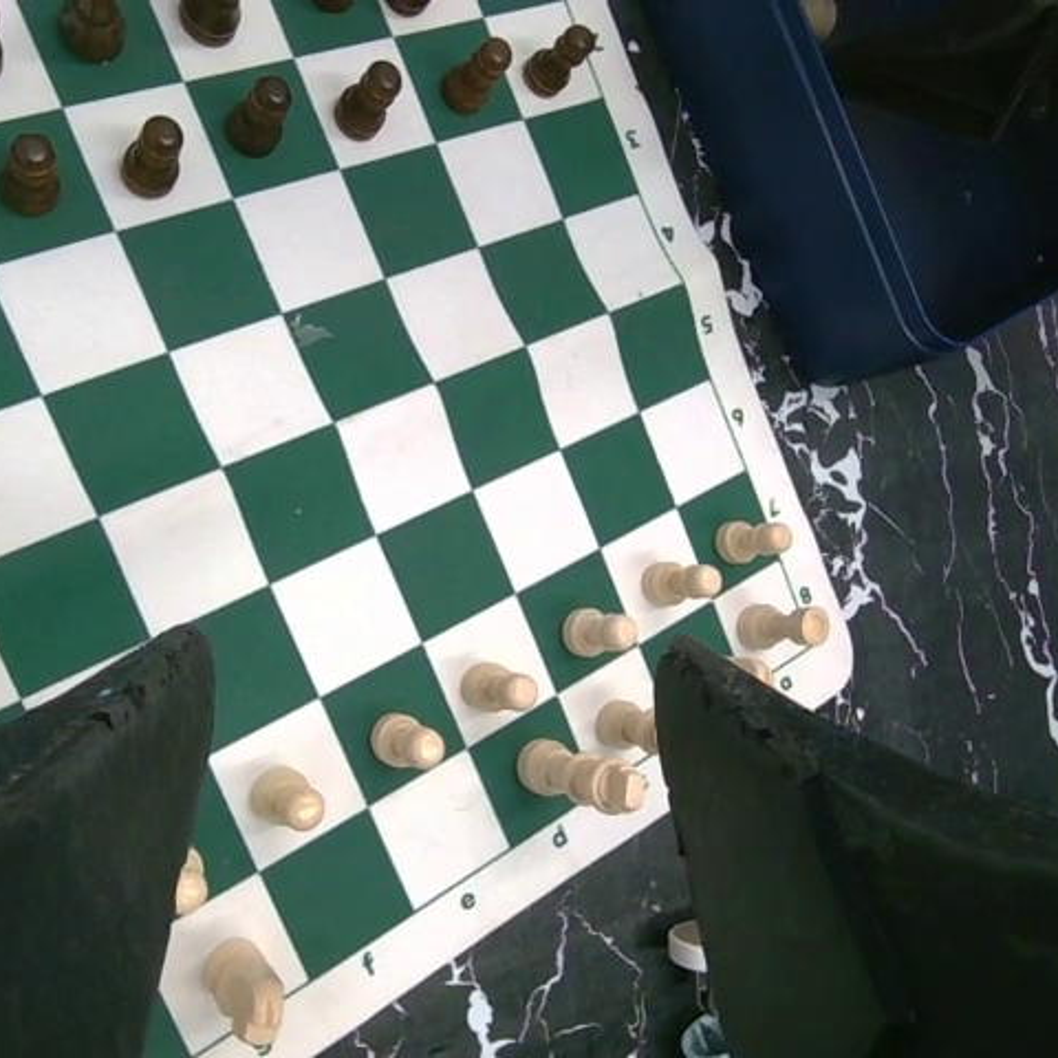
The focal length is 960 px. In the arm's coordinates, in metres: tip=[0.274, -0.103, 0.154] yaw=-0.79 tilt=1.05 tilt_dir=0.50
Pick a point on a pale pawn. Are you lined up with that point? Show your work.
Pale pawn: at (746, 541)
Spot straight below the gripper: (225, 645)
Offset right in the image ≈ 0.183 m
Offset up in the image ≈ 0.037 m
Image right, in the arm's axes = (cos(yaw), sin(yaw)) = (cos(-0.79), sin(-0.79)) = (0.704, -0.710)
Image up, in the arm's axes = (-sin(yaw), cos(yaw)) = (0.710, 0.704)
Move = offset right × image right + offset up × image up = 0.183 × (0.704, -0.710) + 0.037 × (0.710, 0.704) = (0.155, -0.104) m
Target = tip + move = (0.274, -0.103) + (0.155, -0.104) = (0.429, -0.207) m
Distance to move = √(0.155² + (-0.104)²) = 0.187 m
Lined up (within 0.02 m)? 0.187 ≥ 0.02, so no
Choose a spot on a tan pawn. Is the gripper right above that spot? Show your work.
Tan pawn: at (285, 799)
Spot straight below the gripper: (225, 645)
Offset right in the image ≈ 0.014 m
Offset up in the image ≈ -0.042 m
Image right, in the arm's axes = (cos(yaw), sin(yaw)) = (cos(-0.79), sin(-0.79)) = (0.704, -0.710)
Image up, in the arm's axes = (-sin(yaw), cos(yaw)) = (0.710, 0.704)
Move = offset right × image right + offset up × image up = 0.014 × (0.704, -0.710) + (-0.042) × (0.710, 0.704) = (-0.020, -0.040) m
Target = tip + move = (0.274, -0.103) + (-0.020, -0.040) = (0.254, -0.143) m
Distance to move = √((-0.020)² + (-0.040)²) = 0.045 m
Lined up (within 0.02 m)? 0.045 ≥ 0.02, so no
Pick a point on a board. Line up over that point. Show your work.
Board: at (322, 406)
Spot straight below the gripper: (225, 645)
Offset right in the image ≈ 0.028 m
Offset up in the image ≈ 0.072 m
Image right, in the arm's axes = (cos(yaw), sin(yaw)) = (cos(-0.79), sin(-0.79)) = (0.704, -0.710)
Image up, in the arm's axes = (-sin(yaw), cos(yaw)) = (0.710, 0.704)
Move = offset right × image right + offset up × image up = 0.028 × (0.704, -0.710) + 0.072 × (0.710, 0.704) = (0.071, 0.031) m
Target = tip + move = (0.274, -0.103) + (0.071, 0.031) = (0.345, -0.072) m
Distance to move = √(0.071² + 0.031²) = 0.077 m
Lined up before moving (within 0.02 m)? 0.077 ≥ 0.02, so no
